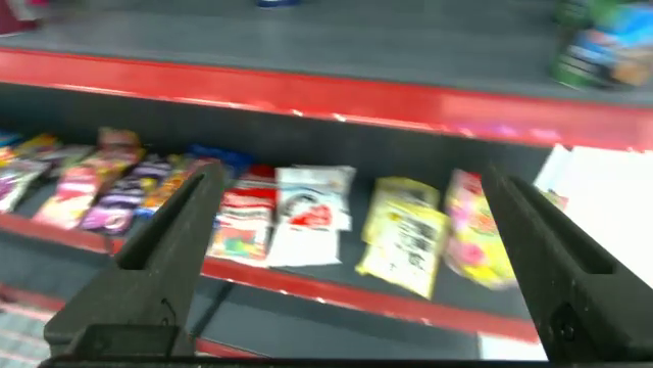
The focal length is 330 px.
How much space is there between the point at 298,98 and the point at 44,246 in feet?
3.990

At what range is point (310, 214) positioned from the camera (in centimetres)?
68.3

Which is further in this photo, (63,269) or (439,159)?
(63,269)

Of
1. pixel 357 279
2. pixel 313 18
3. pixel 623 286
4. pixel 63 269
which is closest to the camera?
pixel 623 286

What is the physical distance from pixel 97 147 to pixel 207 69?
2.595 feet

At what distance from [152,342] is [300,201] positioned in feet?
2.096

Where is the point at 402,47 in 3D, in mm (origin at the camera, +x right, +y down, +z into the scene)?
(85, -151, 369)

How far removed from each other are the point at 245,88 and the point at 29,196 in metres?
0.806

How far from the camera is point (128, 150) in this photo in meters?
0.905

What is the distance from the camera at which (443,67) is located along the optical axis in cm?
32.8

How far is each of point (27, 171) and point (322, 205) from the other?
0.753 metres

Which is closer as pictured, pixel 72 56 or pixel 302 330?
pixel 72 56

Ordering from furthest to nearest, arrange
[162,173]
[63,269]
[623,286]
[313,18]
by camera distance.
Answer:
[63,269], [162,173], [313,18], [623,286]

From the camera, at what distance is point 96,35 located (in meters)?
0.419

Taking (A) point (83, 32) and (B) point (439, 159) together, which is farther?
(B) point (439, 159)

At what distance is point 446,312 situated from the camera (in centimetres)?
59.9

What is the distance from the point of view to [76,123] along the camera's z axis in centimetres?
92.5

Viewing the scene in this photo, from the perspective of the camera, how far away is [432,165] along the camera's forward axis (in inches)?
29.40

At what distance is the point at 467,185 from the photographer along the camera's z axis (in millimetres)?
549

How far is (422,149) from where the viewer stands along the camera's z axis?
28.46 inches

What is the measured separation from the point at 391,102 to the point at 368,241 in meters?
0.410

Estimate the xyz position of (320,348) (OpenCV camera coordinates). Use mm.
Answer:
(-13, 450, 917)

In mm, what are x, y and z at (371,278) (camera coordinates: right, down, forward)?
(87, 177, 628)
